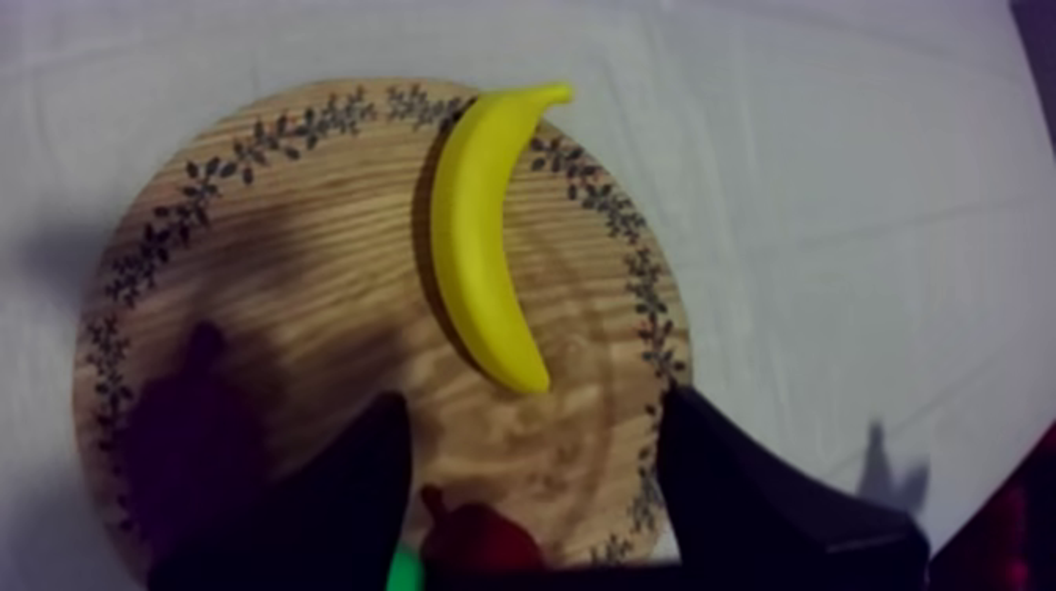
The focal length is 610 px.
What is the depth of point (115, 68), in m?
0.242
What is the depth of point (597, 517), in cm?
32.4
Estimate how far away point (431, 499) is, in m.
0.293
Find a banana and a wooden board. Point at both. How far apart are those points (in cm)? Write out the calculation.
Banana: at (492, 129), depth ≈ 27.6 cm
Wooden board: at (269, 242), depth ≈ 26.7 cm
Gap in the image plane ≈ 11.7 cm
Depth gap = 27.6 - 26.7 = 0.9 cm
Straight-line distance = √(gap in the image plane² + depth gap²) = √(11.7² + 0.9²) = 11.7 cm
